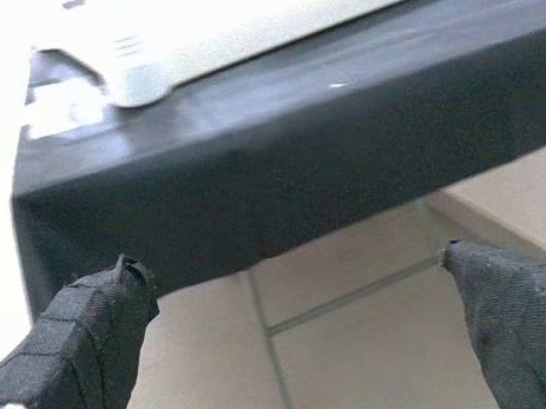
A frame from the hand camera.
A string stretched from point (26,151) to point (43,341) would measure 343 mm.
The distance between the camera and point (68,364) comes out to 66 mm.
The extra depth of point (94,132) over point (43,341) is 309 mm.
A string stretched from point (32,395) to point (68,364) would measure 7 mm.
